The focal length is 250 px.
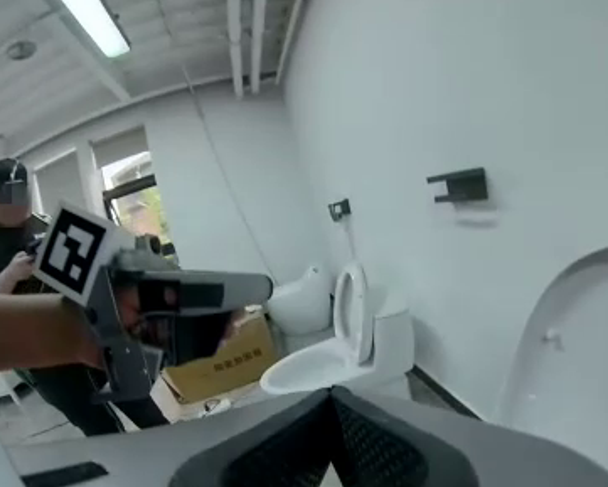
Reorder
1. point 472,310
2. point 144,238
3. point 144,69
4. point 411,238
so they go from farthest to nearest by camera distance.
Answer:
point 144,69 > point 411,238 > point 472,310 > point 144,238

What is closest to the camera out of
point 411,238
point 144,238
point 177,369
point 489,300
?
point 144,238

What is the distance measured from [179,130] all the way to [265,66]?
1064mm

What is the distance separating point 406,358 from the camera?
97.4 centimetres

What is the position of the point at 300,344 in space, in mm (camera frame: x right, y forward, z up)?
(-40, 2051, -852)

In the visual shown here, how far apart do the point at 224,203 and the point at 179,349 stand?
247.3 cm

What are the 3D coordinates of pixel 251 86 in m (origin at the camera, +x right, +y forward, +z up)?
(-0.543, 2.352, 1.558)

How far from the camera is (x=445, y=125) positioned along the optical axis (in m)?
0.72

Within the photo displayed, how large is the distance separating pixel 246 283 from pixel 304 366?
111.3 centimetres

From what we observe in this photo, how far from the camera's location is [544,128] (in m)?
0.41

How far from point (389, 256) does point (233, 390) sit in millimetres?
1375

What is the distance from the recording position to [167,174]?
2.44 m

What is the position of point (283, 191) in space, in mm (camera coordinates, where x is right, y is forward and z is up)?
(-210, 2598, 534)

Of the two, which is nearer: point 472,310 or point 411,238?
point 472,310

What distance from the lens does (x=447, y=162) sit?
0.76 metres

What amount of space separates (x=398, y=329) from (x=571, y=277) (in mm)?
754

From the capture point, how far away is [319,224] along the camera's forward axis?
252.0 cm

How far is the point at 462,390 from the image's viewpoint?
0.90m

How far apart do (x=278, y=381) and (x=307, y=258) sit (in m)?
1.69

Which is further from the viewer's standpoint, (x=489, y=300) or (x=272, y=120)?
(x=272, y=120)

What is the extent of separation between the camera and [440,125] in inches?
28.96

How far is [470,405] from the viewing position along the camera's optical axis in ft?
2.79

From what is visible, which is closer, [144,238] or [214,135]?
[144,238]
